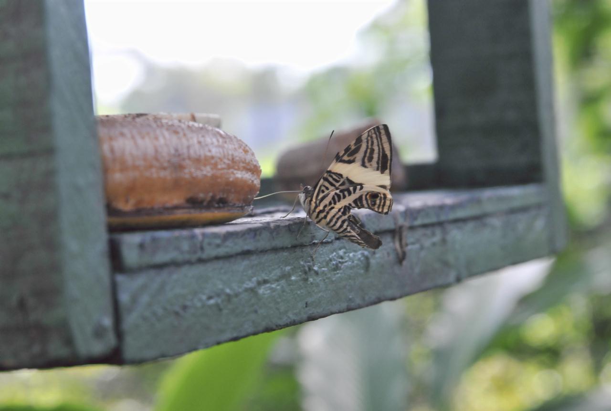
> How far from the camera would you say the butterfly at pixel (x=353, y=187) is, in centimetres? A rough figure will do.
32 centimetres.
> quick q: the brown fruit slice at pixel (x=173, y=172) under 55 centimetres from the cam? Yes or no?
Yes.
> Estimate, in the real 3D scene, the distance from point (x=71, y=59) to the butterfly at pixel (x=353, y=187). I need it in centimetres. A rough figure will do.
11 centimetres.
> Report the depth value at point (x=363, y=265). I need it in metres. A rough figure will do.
0.33 metres.
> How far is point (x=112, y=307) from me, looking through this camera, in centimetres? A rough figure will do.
25 centimetres.
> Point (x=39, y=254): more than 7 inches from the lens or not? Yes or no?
Yes.
